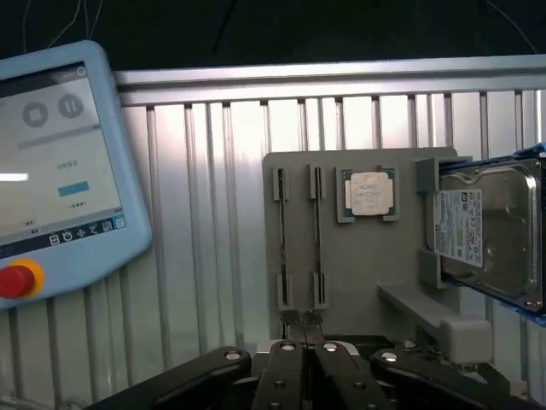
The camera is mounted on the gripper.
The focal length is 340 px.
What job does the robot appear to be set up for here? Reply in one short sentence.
It seems to be set up for handling or assembling computer parts on a grey fixture.
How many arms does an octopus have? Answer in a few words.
Eight arms.
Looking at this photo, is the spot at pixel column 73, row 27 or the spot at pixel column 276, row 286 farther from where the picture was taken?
spot at pixel column 73, row 27
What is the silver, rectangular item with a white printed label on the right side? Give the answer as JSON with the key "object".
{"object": "hard drive"}
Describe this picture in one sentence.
A dark gripper reaches over a grey fixture holding a processor chip and other computer parts on a ribbed metal table, with a light blue touchscreen controller on the left.
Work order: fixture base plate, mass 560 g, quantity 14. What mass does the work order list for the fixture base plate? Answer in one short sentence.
The work order lists a mass of 560 g.
